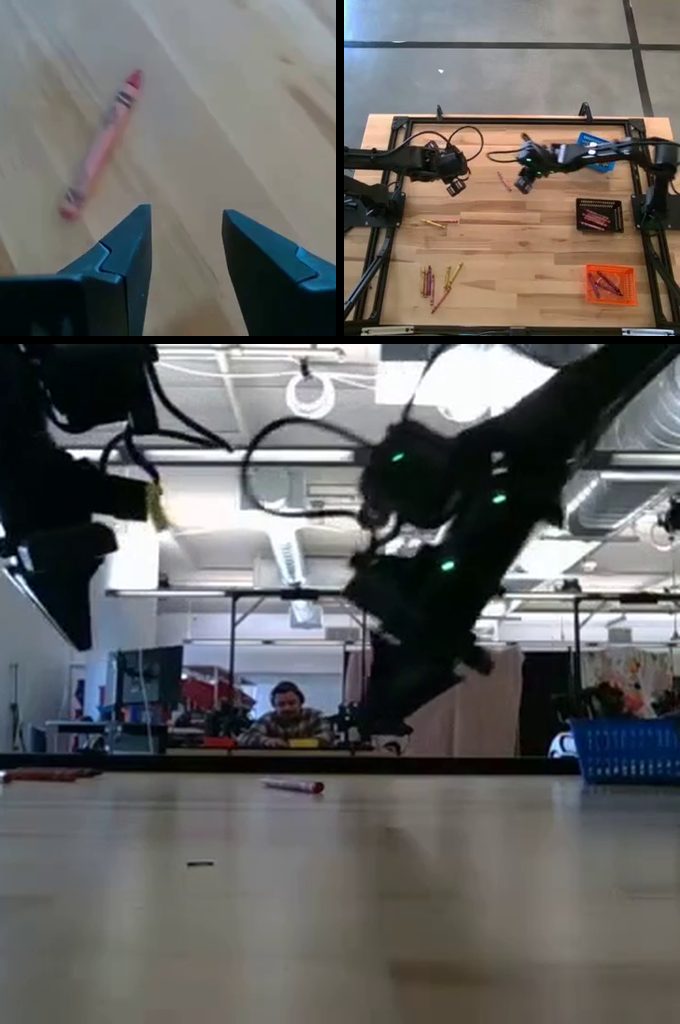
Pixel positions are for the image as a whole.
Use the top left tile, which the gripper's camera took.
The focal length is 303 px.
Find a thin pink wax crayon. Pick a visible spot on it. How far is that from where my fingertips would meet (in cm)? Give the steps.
Where the fingertips would meet: at (195, 219), depth ≈ 10.9 cm
Thin pink wax crayon: at (101, 143), depth ≈ 17.2 cm
Forward = object depth - fingertip depth = 17.2 - 10.9 = 6.3 cm
Right of the fingertips ≈ -4.7 cm
Down from the fingertips ≈ -3.3 cm
Straight-line distance = sqrt(forward^2 + right^2 + down^2) = sqrt(6.3^2 + (-4.7)^2 + (-3.3)^2) = 8.5 cm
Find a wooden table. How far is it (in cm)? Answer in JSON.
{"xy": [310, 122], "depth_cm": 16.6}
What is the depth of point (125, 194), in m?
0.164
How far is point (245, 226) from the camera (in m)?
0.089
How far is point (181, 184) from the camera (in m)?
0.163
